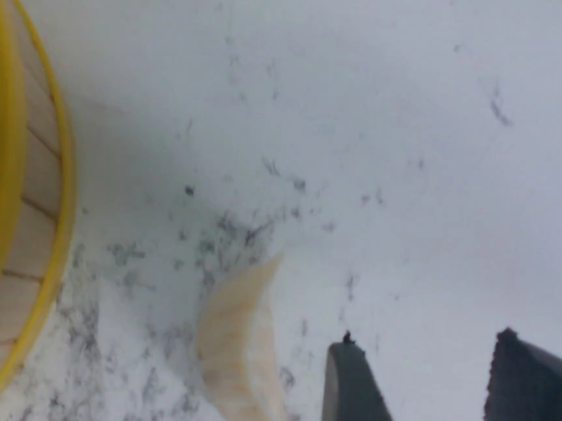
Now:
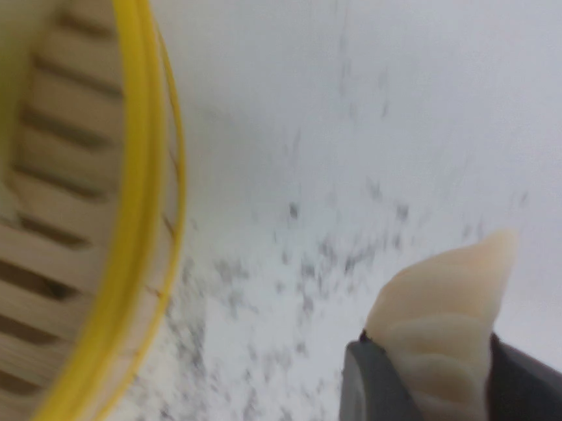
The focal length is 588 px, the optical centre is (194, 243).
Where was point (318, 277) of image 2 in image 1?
[217, 251]
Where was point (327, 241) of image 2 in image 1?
[226, 217]
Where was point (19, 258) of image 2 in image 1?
out of view
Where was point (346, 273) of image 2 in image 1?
[247, 245]
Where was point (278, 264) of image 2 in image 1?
[175, 242]
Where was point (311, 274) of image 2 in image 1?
[210, 249]
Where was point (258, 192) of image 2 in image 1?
[147, 168]
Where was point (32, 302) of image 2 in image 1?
out of view
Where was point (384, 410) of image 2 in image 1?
on the gripper
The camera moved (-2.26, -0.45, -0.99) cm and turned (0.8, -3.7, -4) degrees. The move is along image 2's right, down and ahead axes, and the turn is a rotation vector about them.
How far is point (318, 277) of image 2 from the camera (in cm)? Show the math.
Same point in image 1: (217, 251)
Lens distortion: small
Without the rotation = (217, 251) rotated by (-0.8, 3.7, 4) degrees = (254, 262)
Disparity in x = 254 - 318 = -64 px
Pixels from centre = 254 - 194 = 60 px
Depth = (focal length · move right - pixels from centre · move ahead) / disparity = (588 · (-2.26) - 60 · (-0.99)) / (-64) = (-1328.88 - (-59.4)) / (-64) = -1269.48 / (-64) = 19.8 cm
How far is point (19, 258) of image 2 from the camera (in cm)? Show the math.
Same point in image 1: out of view, so can't triangulate
Depth by eye ≈ 16.9 cm
